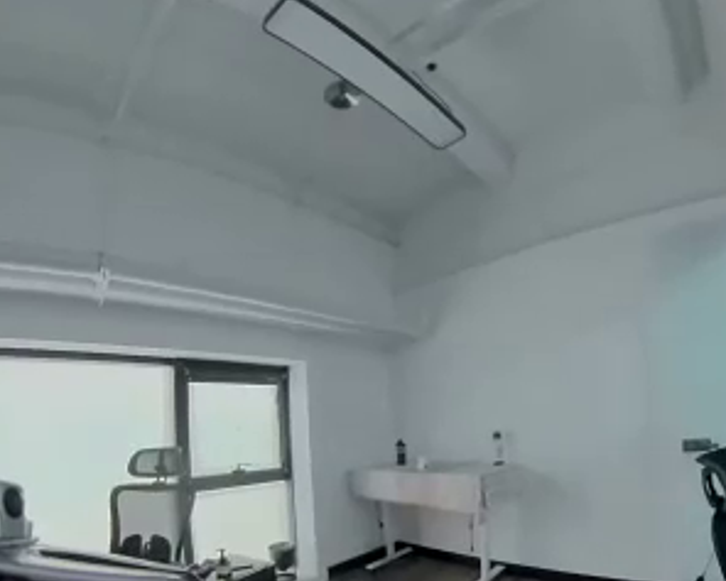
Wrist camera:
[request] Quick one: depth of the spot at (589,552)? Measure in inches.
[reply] 71.9 inches
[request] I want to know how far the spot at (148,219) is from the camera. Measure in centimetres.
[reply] 228.8 centimetres
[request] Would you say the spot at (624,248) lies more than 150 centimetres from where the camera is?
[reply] Yes
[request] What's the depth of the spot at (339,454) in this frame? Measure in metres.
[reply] 2.809 metres
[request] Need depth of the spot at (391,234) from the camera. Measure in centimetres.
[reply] 385.8 centimetres
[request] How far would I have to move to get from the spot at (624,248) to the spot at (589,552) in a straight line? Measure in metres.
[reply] 2.090 metres
